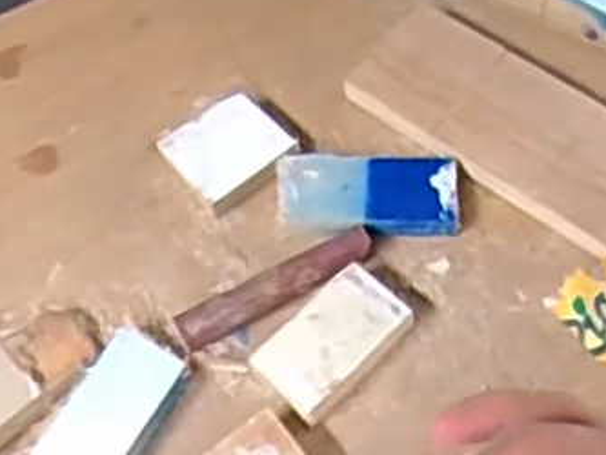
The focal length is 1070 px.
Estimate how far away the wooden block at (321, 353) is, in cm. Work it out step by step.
Edges: (386, 286), (279, 395)
Real size ≈ 7.1 cm
Apparent size = √((386 − 279)² + (395 − 286)²) = 153 px
Depth = focal length × real size ÷ apparent size = 1070 × 7.1 ÷ 153 = 49.7 cm
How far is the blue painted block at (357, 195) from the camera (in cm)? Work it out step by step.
Edges: (278, 192), (459, 198)
Real size ≈ 9.2 cm
Apparent size = √((459 − 278)² + (198 − 192)²) = 181 px
Depth = focal length × real size ÷ apparent size = 1070 × 9.2 ÷ 181 = 54.4 cm
